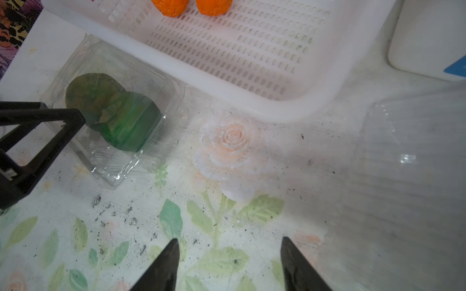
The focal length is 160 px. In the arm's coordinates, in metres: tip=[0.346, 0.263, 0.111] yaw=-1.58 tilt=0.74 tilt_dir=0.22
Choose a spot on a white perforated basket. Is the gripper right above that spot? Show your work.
White perforated basket: at (272, 56)
Spot straight below the gripper: (247, 220)
Offset right in the image: about 0.041 m
Offset up in the image: about 0.208 m
Image right, in the arm's axes = (cos(yaw), sin(yaw)) = (cos(-1.58), sin(-1.58)) = (-0.009, -1.000)
Image up, in the arm's axes = (-sin(yaw), cos(yaw)) = (1.000, -0.009)
Move = offset right * image right + offset up * image up = 0.041 * (-0.009, -1.000) + 0.208 * (1.000, -0.009) = (0.208, -0.043) m
New position = tip + move = (0.346, 0.263) + (0.208, -0.043) = (0.554, 0.220) m
Length of the move = sqrt(0.208^2 + (-0.043)^2) = 0.212 m
Lined up (within 0.02 m)? 0.212 >= 0.02, so no
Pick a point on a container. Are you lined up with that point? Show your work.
Container: at (141, 163)
Spot straight below the gripper: (247, 220)
Offset right in the image: about -0.151 m
Offset up in the image: about 0.069 m
Image right, in the arm's axes = (cos(yaw), sin(yaw)) = (cos(-1.58), sin(-1.58)) = (-0.009, -1.000)
Image up, in the arm's axes = (-sin(yaw), cos(yaw)) = (1.000, -0.009)
Move = offset right * image right + offset up * image up = -0.151 * (-0.009, -1.000) + 0.069 * (1.000, -0.009) = (0.070, 0.150) m
New position = tip + move = (0.346, 0.263) + (0.070, 0.150) = (0.416, 0.413) m
Length of the move = sqrt(0.070^2 + 0.150^2) = 0.166 m
Lined up (within 0.02 m)? 0.166 >= 0.02, so no
